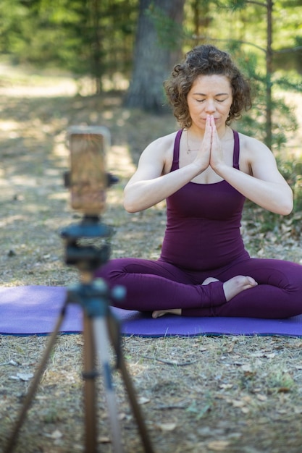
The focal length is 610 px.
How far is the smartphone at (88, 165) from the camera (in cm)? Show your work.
Opposite edges: (88, 126), (88, 214)
Actual span parallel to the image plane ~ 26.8 cm
Span in pixels = 214 - 126 = 88 px
Depth = focal length * actual span / span in pixels = 610 * 26.8 / 88 = 185.8 cm
